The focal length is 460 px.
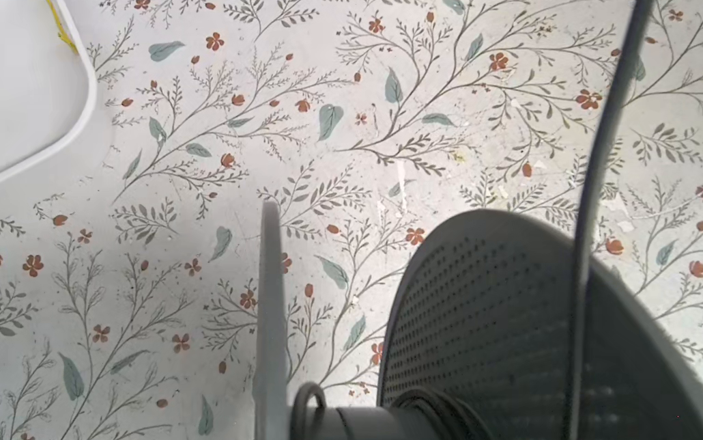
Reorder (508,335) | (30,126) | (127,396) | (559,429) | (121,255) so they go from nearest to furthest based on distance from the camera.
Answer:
(559,429) < (508,335) < (127,396) < (121,255) < (30,126)

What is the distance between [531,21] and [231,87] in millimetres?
262

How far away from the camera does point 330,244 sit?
357 millimetres

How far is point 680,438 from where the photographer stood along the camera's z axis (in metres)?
0.079

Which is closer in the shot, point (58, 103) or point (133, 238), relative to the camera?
point (133, 238)

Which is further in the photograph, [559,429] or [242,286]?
[242,286]

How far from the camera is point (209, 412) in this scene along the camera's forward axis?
0.306 m

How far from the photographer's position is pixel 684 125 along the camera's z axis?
42.0cm

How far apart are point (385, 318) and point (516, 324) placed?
0.222m

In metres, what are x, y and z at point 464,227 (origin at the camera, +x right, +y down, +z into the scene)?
(0.034, 0.003, 0.154)

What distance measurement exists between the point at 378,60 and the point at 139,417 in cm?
33.0

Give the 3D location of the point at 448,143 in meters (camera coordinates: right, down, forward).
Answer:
(0.073, -0.056, 0.396)

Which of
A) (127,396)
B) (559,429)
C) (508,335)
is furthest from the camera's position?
(127,396)

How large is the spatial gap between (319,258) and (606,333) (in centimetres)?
26.5

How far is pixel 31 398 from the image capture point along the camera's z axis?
29.3 centimetres

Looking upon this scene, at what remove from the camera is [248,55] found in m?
0.405

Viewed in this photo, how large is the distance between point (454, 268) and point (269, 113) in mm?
272

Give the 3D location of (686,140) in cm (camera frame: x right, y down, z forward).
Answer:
(25.2, -5.5, 41.6)

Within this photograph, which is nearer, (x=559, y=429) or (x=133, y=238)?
(x=559, y=429)

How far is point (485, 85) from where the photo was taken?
41.7cm

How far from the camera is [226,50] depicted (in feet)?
1.326

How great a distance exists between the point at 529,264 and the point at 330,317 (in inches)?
9.07

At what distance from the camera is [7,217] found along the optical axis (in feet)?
1.092
